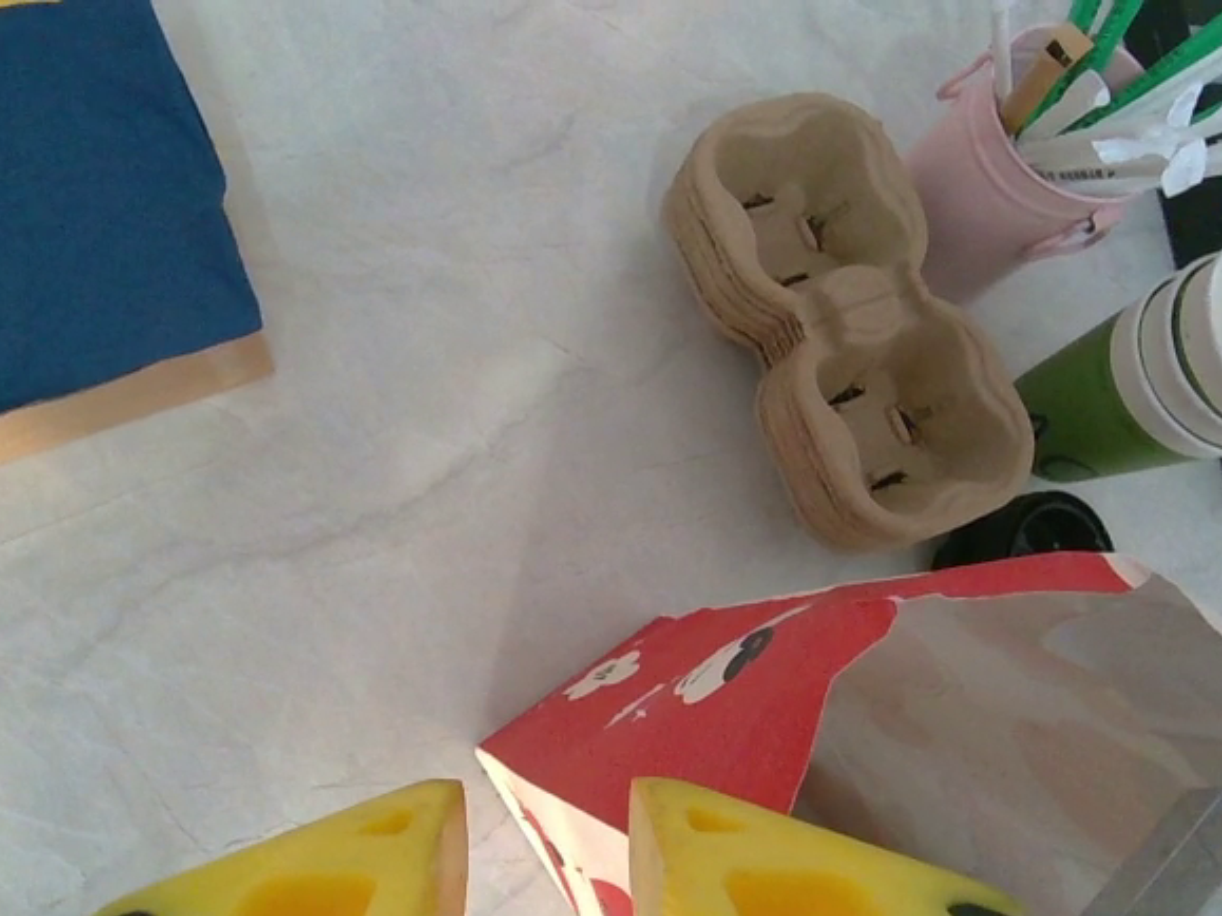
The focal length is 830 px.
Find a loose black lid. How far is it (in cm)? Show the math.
Pixel: (1028, 530)
Edges: (953, 534), (1098, 519)
Span in the image = √((1098 - 953)² + (534 - 519)²) = 146 px
True span ≈ 7.6 cm
Depth = focal length · true span / span in the image = 830 · 7.6 / 146 = 43.2 cm
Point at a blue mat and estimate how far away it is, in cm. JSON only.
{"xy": [26, 212], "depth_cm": 35.5}
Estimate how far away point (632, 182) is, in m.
0.457
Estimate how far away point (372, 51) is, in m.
0.445
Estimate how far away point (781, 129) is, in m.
0.387
